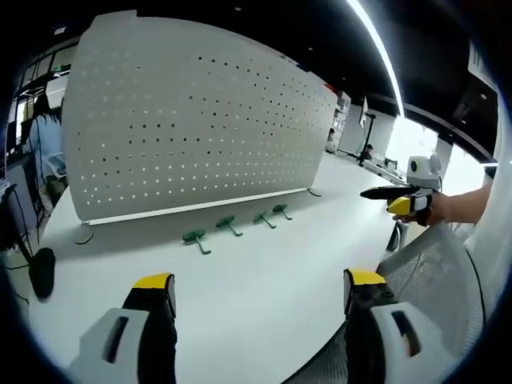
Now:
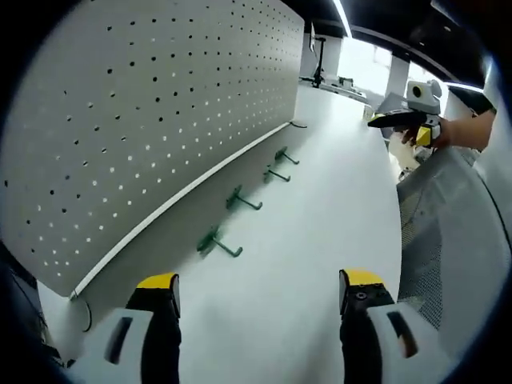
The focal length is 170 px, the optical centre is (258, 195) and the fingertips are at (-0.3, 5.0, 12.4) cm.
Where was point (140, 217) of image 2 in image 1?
[152, 207]
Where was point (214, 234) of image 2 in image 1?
[198, 235]
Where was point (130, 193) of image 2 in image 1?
[148, 189]
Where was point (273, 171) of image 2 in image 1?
[264, 218]
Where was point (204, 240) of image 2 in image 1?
[189, 234]
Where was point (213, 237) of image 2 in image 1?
[197, 237]
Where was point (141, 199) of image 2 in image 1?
[153, 197]
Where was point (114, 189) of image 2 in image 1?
[140, 181]
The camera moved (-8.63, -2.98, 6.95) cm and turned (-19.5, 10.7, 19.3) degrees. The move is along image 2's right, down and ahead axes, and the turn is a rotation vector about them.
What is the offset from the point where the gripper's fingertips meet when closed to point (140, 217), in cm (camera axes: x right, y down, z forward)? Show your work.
Same point in image 1: (152, 207)
Lens distortion: too large to triangulate
Depth ≈ 19.2 cm
Right of the camera ≈ -16.3 cm
Down from the camera ≈ 3.0 cm
Offset = (right, down, depth) - fingertips = (-16.3, 3.0, 19.2) - (-0.3, 5.0, 12.4) = (-16.0, -2.0, 6.8) cm
Would the fingertips close on that exact spot? no
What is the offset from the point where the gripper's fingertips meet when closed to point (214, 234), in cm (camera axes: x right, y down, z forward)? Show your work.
Same point in image 1: (198, 235)
Lens distortion: small
Corrected for the turn = (198, 235) rotated by (19.5, -10.7, -19.3) degrees = (171, 202)
Parallax in x = 171 - 214 = -43 px
Pixels from centre = 171 - 258 = -87 px
Depth = (focal length × move right - pixels from centre × move ahead) / parallax = (170 × (-8.63) - (-87) × 6.95) / (-43) = (-1467.1 - (-604.65)) / (-43) = -862.45 / (-43) = 20.1 cm
Right of the camera ≈ -5.5 cm
Down from the camera ≈ 4.7 cm
Offset = (right, down, depth) - fingertips = (-5.5, 4.7, 20.1) - (-0.3, 5.0, 12.4) = (-5.2, -0.3, 7.7) cm
Would the fingertips close on that exact spot? no
